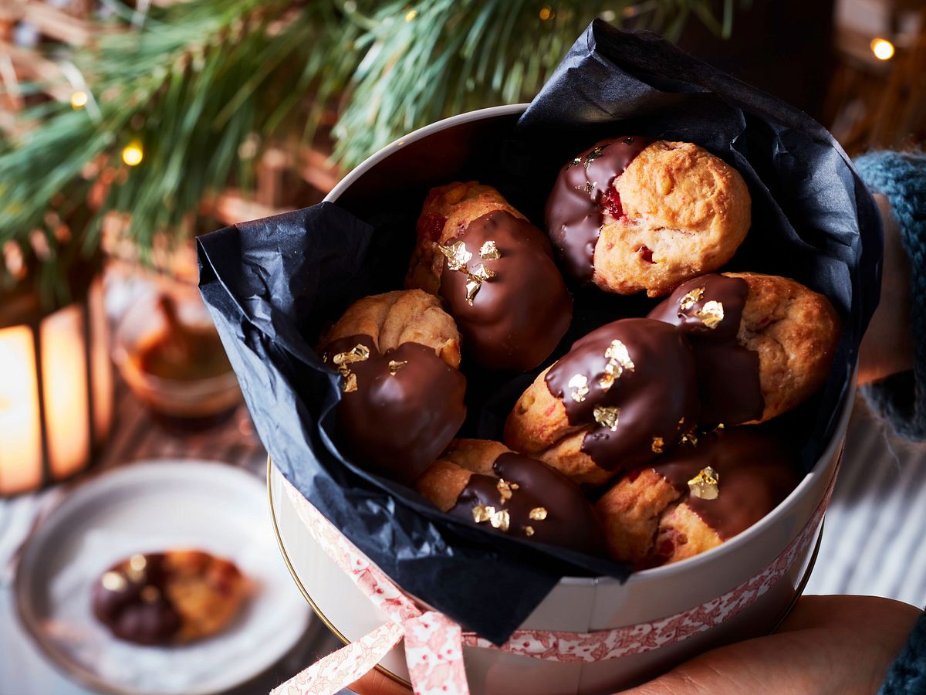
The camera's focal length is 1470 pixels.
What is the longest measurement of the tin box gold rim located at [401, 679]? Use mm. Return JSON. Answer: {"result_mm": 172}
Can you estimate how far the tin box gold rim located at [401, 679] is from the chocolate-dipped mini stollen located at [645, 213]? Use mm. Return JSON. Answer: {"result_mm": 166}
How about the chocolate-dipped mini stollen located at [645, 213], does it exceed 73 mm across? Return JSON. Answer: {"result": false}
